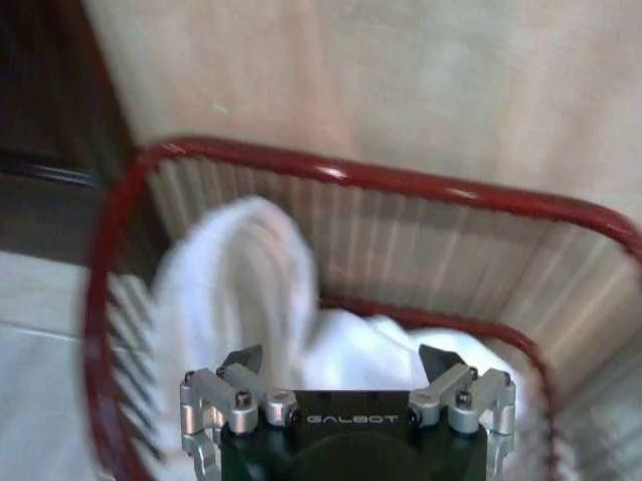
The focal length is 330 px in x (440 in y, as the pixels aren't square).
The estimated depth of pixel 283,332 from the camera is 30.7 cm.
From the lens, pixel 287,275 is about 31.0 cm away.
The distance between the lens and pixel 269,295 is 29.9 cm.
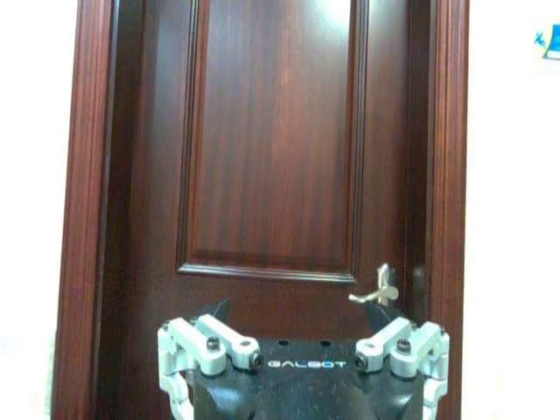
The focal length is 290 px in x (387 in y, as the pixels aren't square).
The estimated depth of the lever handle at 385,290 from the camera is 73.3 cm.
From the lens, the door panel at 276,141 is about 77.0 cm away.
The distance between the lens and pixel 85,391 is 60.4 cm.
